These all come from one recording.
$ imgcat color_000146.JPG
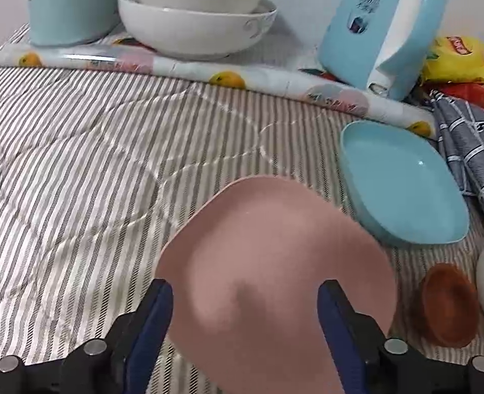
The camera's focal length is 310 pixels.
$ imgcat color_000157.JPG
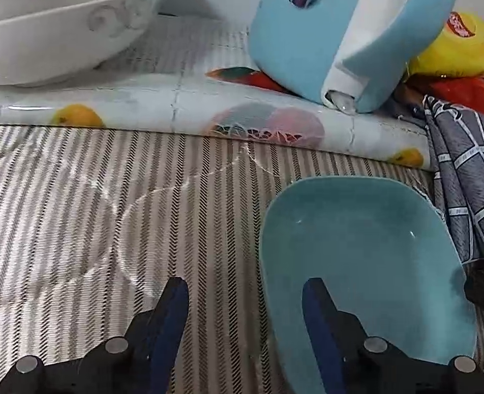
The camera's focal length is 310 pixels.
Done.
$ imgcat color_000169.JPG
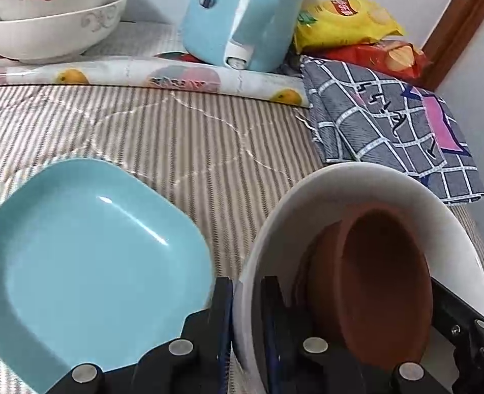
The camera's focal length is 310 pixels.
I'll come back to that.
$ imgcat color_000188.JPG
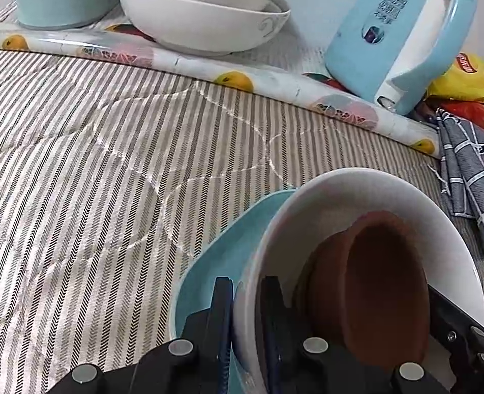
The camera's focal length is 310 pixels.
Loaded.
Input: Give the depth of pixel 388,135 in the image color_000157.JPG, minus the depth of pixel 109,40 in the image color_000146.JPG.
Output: -13.9 cm
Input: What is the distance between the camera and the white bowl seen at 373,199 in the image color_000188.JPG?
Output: approximately 13.1 cm
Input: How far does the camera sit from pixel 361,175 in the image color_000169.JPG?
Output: approximately 12.3 cm
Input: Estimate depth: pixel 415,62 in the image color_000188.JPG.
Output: approximately 27.3 cm
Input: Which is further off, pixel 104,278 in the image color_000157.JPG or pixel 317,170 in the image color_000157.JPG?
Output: pixel 317,170 in the image color_000157.JPG
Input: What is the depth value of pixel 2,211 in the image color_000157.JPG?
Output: approximately 14.4 cm
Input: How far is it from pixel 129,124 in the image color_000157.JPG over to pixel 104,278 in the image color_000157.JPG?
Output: approximately 9.6 cm
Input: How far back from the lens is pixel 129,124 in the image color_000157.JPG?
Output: approximately 18.5 cm
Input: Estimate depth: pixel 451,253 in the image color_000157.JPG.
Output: approximately 17.3 cm
